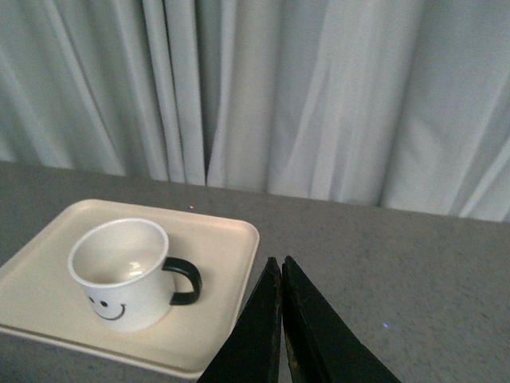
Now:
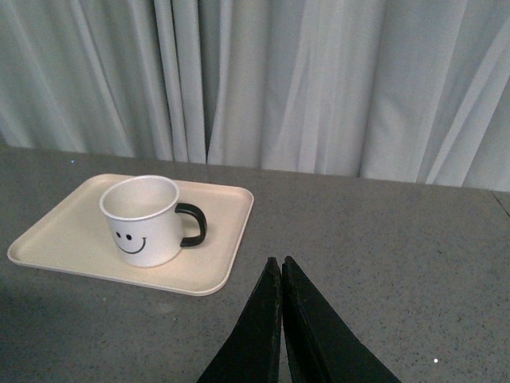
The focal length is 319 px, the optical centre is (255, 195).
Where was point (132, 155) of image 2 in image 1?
[123, 173]
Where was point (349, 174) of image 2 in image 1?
[369, 202]
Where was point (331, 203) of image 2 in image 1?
[350, 240]
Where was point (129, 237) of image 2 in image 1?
[104, 304]
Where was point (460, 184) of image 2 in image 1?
[500, 219]
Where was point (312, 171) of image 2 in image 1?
[327, 198]
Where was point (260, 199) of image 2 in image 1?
[266, 236]
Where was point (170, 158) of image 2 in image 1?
[165, 178]
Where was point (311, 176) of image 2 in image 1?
[326, 205]
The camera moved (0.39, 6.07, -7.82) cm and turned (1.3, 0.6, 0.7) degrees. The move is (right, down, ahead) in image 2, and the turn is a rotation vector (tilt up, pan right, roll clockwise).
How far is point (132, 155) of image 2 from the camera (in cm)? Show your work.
Same point in image 1: (123, 173)
Lens distortion: small
Corrected for the turn = (123, 173) rotated by (-1.3, -0.6, -0.7) degrees = (119, 182)
Shift in y = 182 − 155 = 27 px
Pixels from centre = 182 − 195 = -13 px
Depth = (focal length × move down − pixels from centre × move ahead) / shift = (319 × 6.07 − (-13) × (-7.82)) / 27 = (1936.33 − 101.66) / 27 = 1834.67 / 27 = 68.0 cm
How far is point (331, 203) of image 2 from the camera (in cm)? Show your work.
Same point in image 1: (350, 240)
Lens distortion: small
Corrected for the turn = (350, 240) rotated by (-1.3, -0.6, -0.7) degrees = (347, 246)
Shift in y = 246 − 203 = 43 px
Pixels from centre = 246 − 195 = 51 px
Depth = (focal length × move down − pixels from centre × move ahead) / shift = (319 × 6.07 − 51 × (-7.82)) / 43 = (1936.33 − (-398.82)) / 43 = 2335.15 / 43 = 54.3 cm
